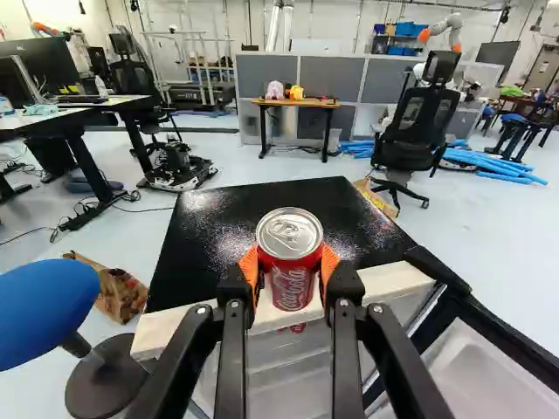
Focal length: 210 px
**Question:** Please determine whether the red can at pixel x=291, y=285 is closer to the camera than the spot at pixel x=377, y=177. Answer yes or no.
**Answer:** Yes.

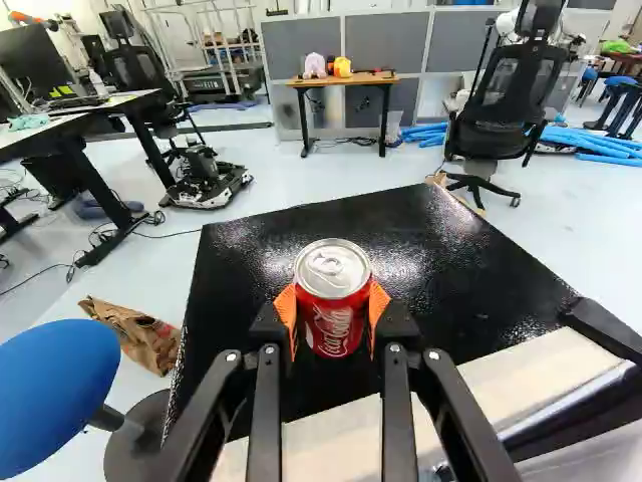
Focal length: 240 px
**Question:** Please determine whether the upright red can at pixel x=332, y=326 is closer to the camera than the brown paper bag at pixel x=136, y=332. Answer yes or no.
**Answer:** Yes.

